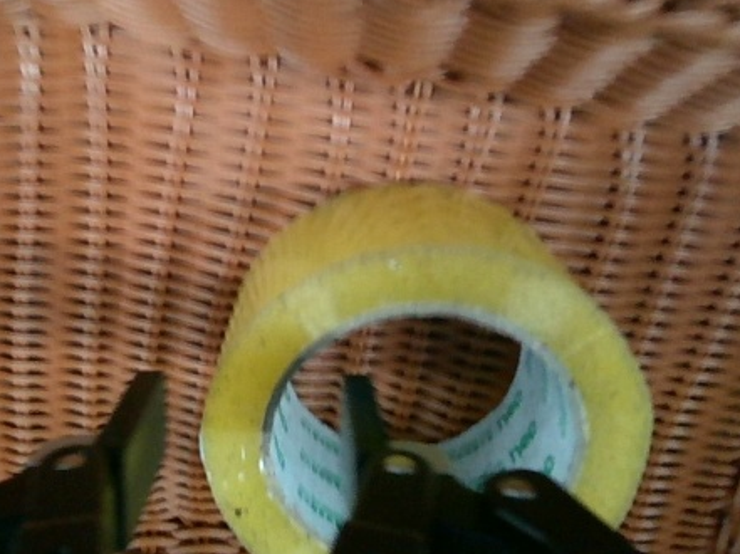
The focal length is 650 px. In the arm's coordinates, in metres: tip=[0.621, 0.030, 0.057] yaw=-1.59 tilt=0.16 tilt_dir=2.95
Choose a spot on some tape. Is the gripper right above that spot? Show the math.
Tape: pixel (422, 264)
Where the gripper would land: (251, 432)
Gap right in the image ≈ 0.041 m
Gap up in the image ≈ 0.046 m
Image right, in the arm's axes = (cos(yaw), sin(yaw)) = (cos(-1.59), sin(-1.59)) = (-0.019, -1.000)
Image up, in the arm's axes = (-sin(yaw), cos(yaw)) = (1.000, -0.019)
Move = gap right × image right + gap up × image up = 0.041 × (-0.019, -1.000) + 0.046 × (1.000, -0.019) = (0.045, -0.042) m
New position = tip + move = (0.621, 0.030) + (0.045, -0.042) = (0.666, -0.012) m
Length of the move = √(0.045² + (-0.042)²) = 0.062 m
Lined up (within 0.02 m)? 0.062 ≥ 0.02, so no
